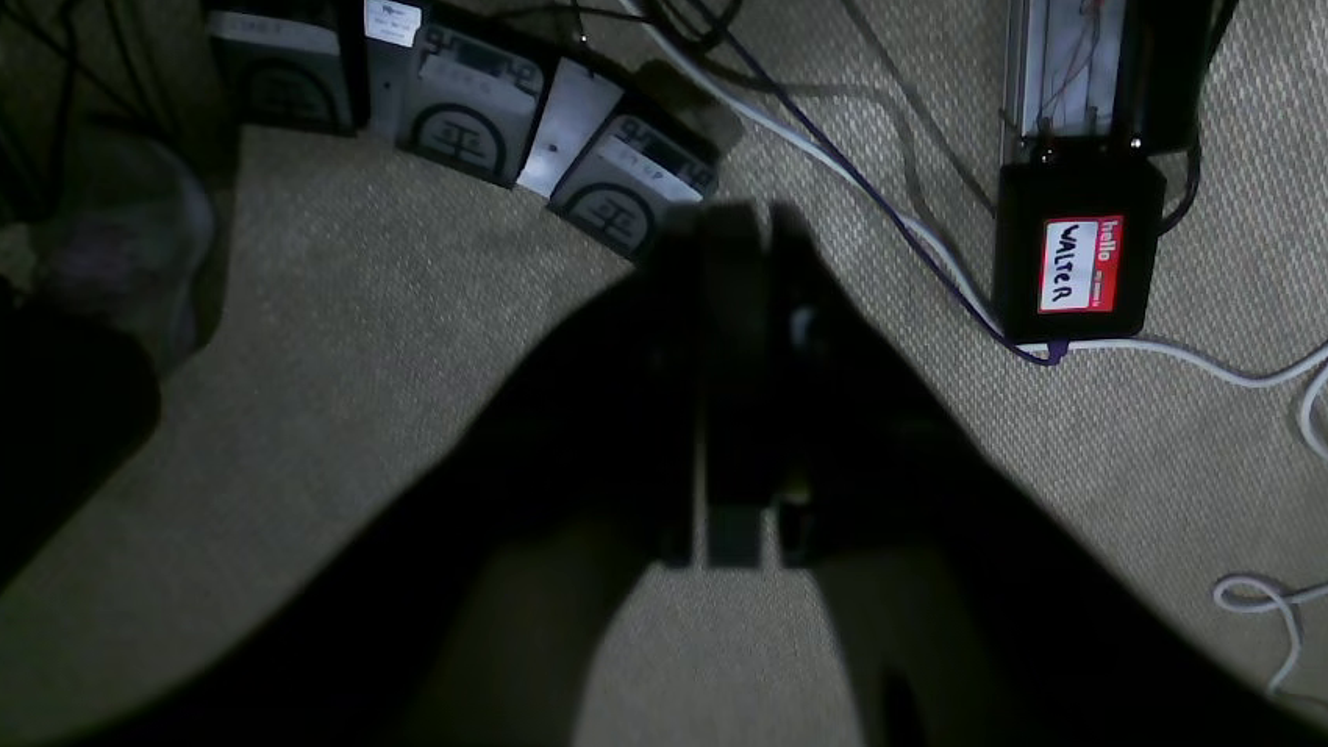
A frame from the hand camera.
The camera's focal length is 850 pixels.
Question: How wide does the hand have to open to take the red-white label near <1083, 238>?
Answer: 5.5 centimeters.

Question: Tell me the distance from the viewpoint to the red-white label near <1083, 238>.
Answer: 60.5 centimeters.

